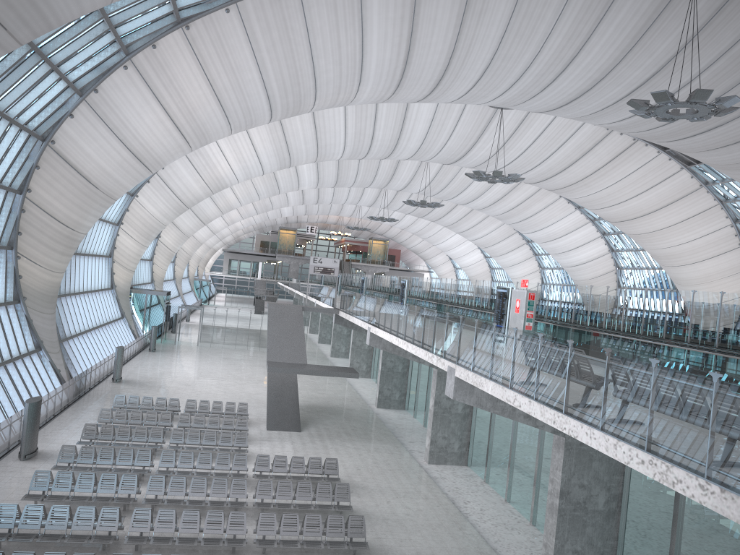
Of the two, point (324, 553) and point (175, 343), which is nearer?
point (324, 553)

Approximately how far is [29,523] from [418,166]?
5364cm

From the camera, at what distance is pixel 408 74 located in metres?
29.5

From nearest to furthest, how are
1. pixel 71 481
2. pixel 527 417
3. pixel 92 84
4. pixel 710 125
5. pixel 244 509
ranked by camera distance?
pixel 527 417 → pixel 71 481 → pixel 244 509 → pixel 92 84 → pixel 710 125

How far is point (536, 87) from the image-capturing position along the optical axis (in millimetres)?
31683

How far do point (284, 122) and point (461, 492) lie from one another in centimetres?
2914

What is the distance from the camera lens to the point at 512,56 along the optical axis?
94.4 feet

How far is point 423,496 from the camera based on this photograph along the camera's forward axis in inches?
795

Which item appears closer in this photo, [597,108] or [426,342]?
[426,342]

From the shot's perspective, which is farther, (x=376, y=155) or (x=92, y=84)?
(x=376, y=155)

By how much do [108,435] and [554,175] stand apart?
40.0 m

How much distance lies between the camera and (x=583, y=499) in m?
14.6

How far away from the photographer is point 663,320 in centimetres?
1693

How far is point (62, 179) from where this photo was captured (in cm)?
2597

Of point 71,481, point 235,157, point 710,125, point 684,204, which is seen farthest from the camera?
point 684,204

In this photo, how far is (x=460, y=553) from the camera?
16.1 m

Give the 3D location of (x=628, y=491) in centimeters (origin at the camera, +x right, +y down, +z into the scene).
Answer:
(589, 489, 1462)

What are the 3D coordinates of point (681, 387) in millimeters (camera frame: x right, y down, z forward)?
(3298, 1168, 6793)

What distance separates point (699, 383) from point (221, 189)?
148 feet

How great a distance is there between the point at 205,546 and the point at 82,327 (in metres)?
24.0

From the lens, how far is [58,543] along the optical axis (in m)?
13.6

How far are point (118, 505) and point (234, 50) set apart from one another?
55.8 feet

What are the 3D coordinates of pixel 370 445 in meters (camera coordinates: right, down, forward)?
(0.01, 6.77, 25.83)
